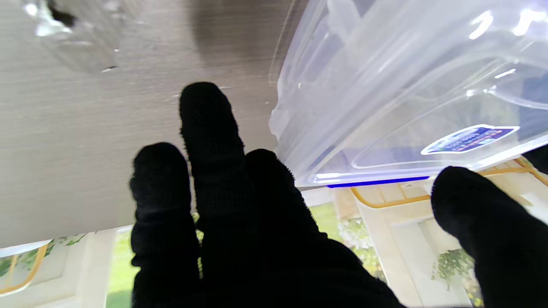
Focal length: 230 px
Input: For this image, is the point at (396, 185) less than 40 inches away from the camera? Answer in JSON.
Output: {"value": true}
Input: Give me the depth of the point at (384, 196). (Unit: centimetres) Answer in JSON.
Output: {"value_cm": 53.6}
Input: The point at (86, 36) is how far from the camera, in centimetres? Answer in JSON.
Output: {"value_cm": 10.8}
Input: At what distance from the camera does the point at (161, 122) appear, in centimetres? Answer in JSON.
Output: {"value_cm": 18.3}
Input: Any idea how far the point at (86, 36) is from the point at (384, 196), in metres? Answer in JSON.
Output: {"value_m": 0.564}
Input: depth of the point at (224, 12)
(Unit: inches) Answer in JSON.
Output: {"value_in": 4.5}
